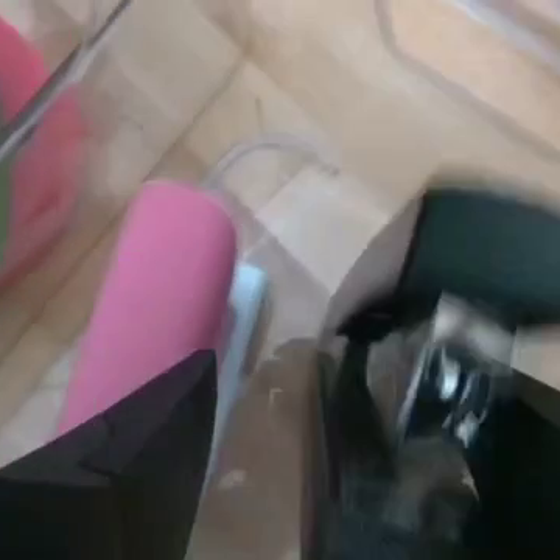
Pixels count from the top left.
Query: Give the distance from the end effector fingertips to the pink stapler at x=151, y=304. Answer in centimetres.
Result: 4.4 centimetres
